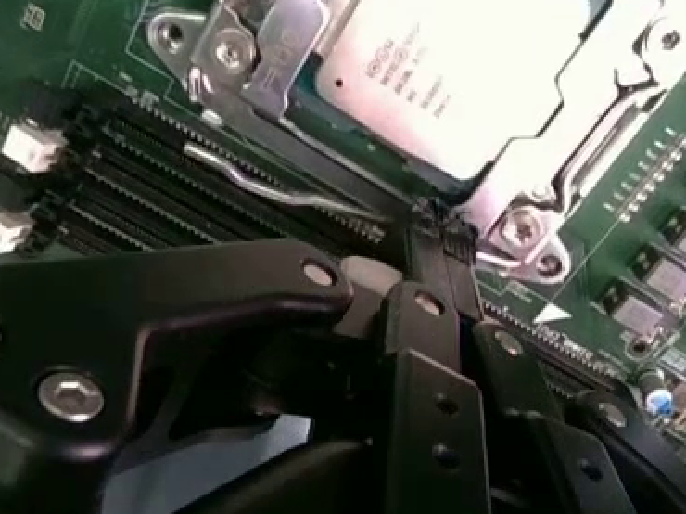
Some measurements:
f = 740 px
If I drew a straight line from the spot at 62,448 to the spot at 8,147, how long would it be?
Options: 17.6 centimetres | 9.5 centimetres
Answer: 9.5 centimetres
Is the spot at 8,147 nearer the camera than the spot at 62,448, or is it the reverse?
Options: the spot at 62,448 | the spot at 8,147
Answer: the spot at 62,448
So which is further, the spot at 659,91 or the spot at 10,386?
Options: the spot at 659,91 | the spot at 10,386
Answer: the spot at 659,91
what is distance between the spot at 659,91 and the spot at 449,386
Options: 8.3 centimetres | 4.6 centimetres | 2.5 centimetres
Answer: 8.3 centimetres
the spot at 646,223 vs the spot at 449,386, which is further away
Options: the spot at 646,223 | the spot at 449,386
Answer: the spot at 646,223
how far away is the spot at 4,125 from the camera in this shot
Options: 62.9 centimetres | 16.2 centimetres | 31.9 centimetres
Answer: 16.2 centimetres
